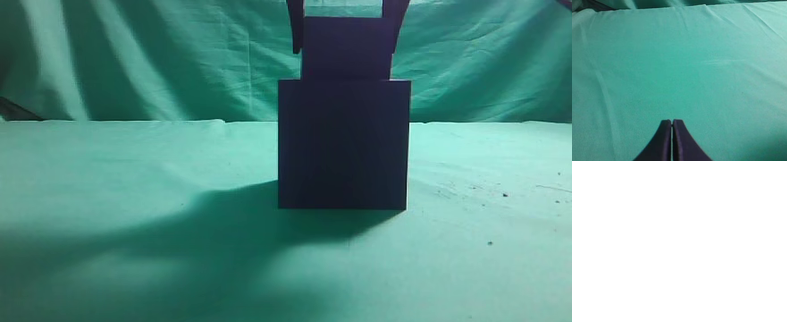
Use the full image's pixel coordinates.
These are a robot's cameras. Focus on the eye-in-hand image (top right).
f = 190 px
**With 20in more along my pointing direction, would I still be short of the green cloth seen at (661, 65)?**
no

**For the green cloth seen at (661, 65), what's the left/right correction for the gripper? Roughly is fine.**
left: 2cm

